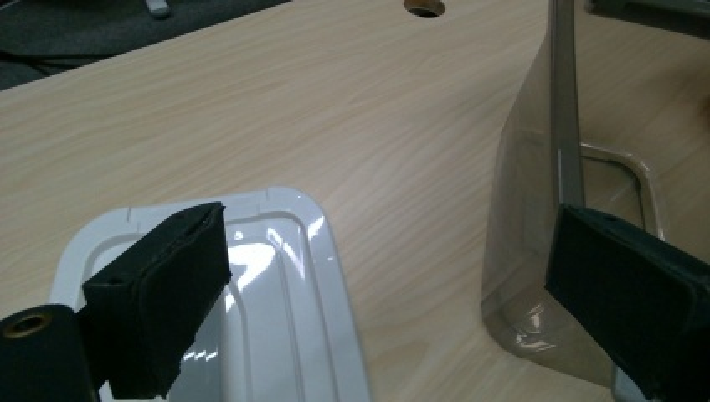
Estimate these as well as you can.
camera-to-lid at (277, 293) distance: 9.0 inches.
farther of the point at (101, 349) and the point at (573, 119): The point at (573, 119).
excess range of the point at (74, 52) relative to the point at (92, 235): 41.5 inches.
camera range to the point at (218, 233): 3.5 inches.
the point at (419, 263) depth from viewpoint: 9.7 inches.
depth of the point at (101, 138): 11.3 inches.
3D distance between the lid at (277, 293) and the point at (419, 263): 3.8 inches.
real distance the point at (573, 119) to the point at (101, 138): 12.7 inches.
